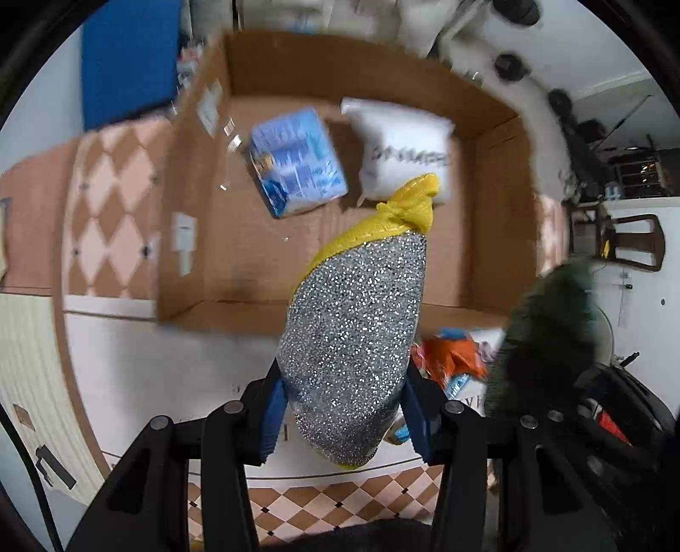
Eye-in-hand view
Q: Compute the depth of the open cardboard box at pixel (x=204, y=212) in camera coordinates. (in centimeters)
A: The depth is 20.2 centimeters.
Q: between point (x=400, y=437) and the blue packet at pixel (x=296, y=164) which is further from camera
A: Point (x=400, y=437), by depth.
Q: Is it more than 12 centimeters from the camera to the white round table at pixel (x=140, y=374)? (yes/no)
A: yes
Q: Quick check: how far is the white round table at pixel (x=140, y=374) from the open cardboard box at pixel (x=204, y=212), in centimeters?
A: Roughly 19.4 centimeters.
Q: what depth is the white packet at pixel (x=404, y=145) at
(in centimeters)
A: The camera is 20.6 centimeters from the white packet at pixel (x=404, y=145).
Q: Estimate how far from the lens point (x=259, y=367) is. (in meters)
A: About 0.252 meters.
